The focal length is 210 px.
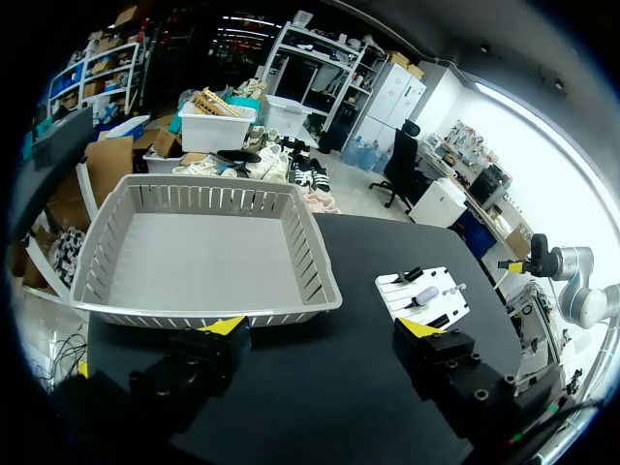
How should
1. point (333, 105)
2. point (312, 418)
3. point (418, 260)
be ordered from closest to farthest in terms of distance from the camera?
1. point (312, 418)
2. point (418, 260)
3. point (333, 105)

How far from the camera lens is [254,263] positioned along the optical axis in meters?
0.316

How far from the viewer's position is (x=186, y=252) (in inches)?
10.68

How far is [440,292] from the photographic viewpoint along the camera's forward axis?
1.459ft

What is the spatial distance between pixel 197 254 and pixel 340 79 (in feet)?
11.006

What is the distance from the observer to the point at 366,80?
2437 mm

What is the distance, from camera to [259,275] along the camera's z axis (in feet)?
0.997

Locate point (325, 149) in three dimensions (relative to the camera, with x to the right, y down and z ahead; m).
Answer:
(0.026, -1.462, 2.937)

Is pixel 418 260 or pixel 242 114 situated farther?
pixel 242 114

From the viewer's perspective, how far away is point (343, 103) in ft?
8.604

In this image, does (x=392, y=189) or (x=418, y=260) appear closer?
(x=418, y=260)

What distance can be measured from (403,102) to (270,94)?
6.978ft

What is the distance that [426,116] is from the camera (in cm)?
282.9

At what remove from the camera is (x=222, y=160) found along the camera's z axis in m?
0.764

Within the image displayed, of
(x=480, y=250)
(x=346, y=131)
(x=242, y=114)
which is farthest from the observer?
(x=346, y=131)

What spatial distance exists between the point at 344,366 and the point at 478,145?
3.775 meters

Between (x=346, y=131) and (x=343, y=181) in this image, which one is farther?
(x=346, y=131)

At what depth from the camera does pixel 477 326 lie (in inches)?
16.81

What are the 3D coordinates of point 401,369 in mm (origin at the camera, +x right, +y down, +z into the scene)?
(128, 208, 275)

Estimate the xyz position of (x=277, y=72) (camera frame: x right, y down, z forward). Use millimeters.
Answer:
(-636, -2341, 1997)

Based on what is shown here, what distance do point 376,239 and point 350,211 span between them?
5.204 feet

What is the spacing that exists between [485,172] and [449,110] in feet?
5.920

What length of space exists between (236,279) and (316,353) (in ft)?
0.514
